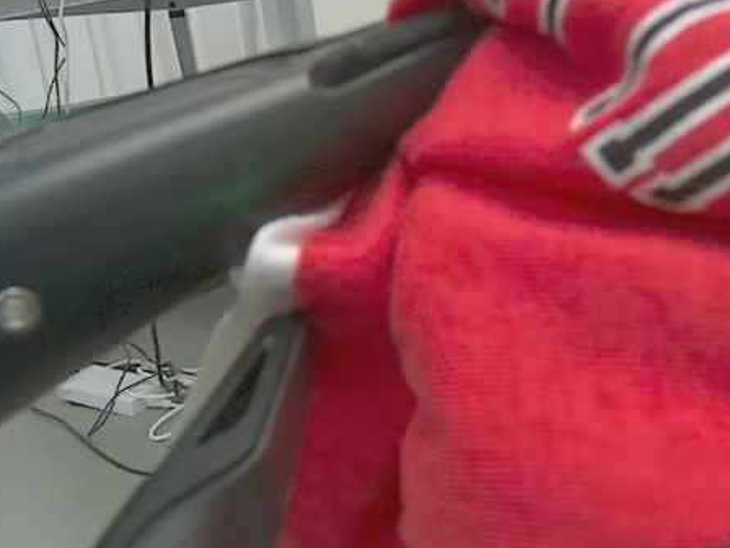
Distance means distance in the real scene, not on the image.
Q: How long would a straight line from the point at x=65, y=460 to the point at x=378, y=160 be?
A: It comes to 137.8 cm.
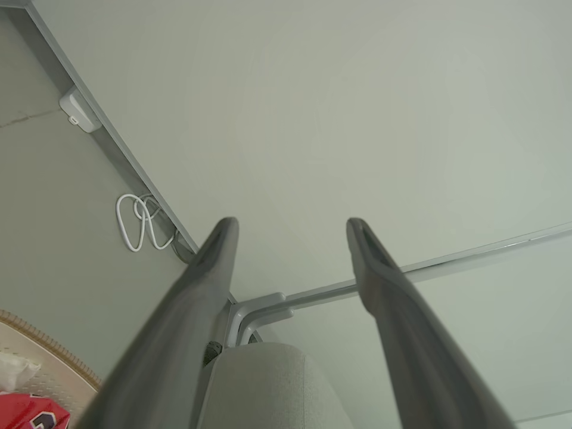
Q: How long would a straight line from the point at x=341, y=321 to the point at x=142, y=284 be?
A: It comes to 64.0 cm.
